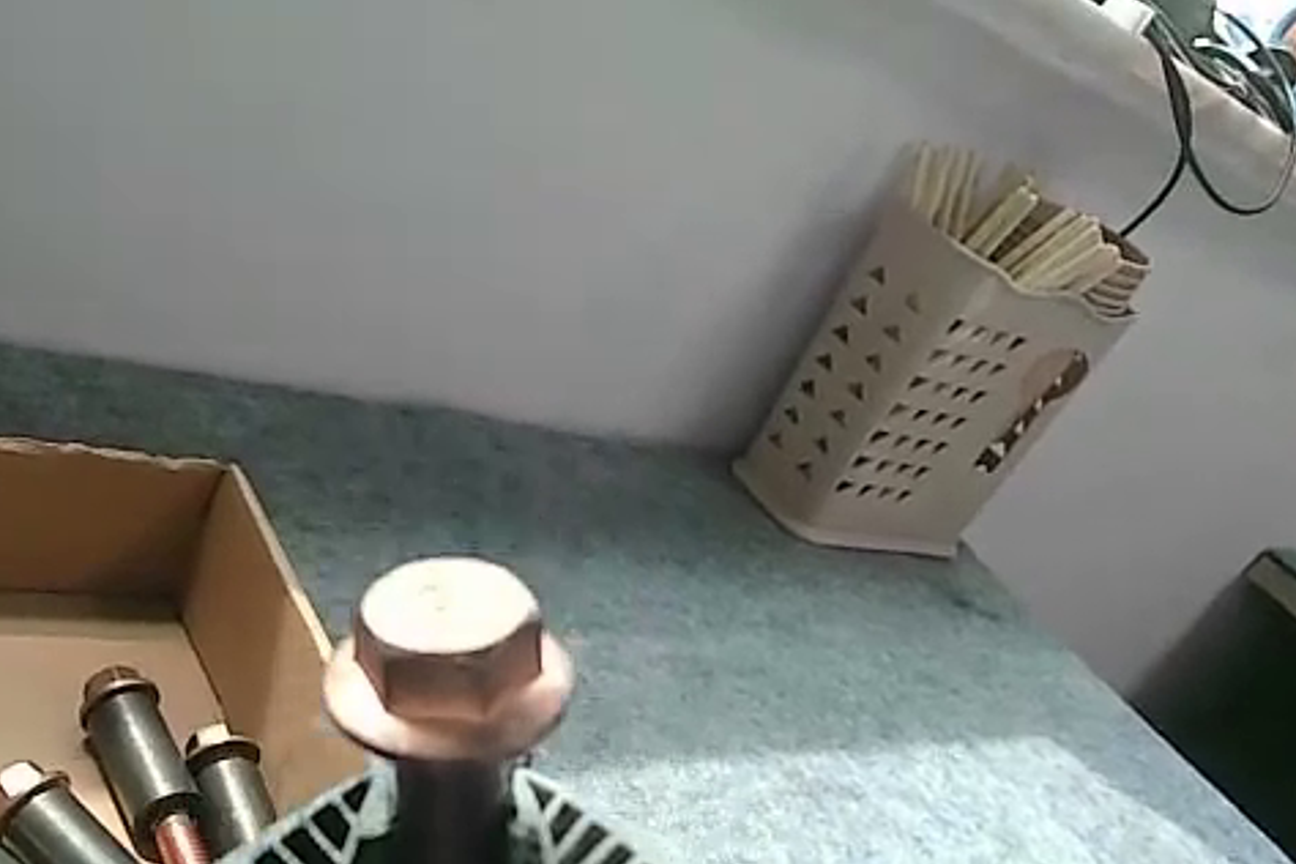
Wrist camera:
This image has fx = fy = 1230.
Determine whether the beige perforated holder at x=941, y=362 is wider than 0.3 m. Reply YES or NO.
NO

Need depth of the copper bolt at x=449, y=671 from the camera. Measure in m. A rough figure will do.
0.10

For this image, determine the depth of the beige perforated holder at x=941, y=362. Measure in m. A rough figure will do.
0.54

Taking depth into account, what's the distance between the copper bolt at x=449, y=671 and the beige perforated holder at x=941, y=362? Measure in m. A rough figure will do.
0.49

